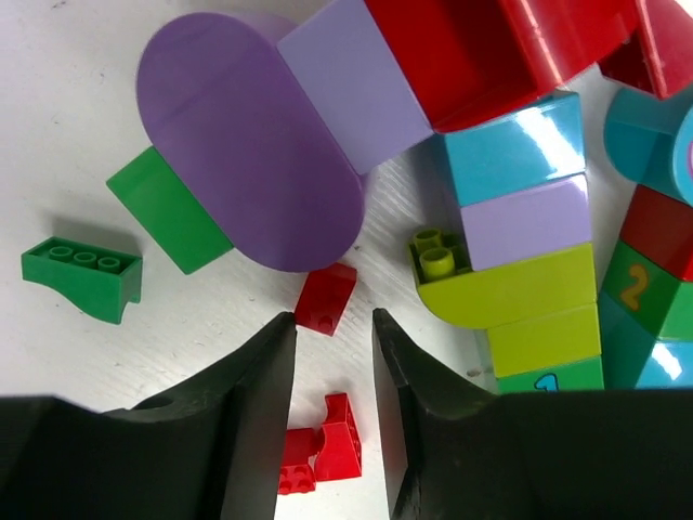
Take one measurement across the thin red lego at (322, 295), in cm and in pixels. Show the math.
Real size ~ 1.5 cm
Edge pixels: (303, 287), (345, 304)
Size in the image = sqrt((345 - 303)**2 + (304 - 287)**2) = 45 px
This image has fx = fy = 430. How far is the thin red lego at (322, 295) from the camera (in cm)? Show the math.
Depth = focal length * real size / size in the image = 430 * 1.5 / 45 = 14.3 cm
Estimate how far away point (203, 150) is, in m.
0.10
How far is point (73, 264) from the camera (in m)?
0.14
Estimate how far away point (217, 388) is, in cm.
8.1
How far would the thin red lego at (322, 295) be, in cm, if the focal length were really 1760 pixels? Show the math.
Depth = focal length * real size / size in the image = 1760 * 1.5 / 45 = 58.7 cm
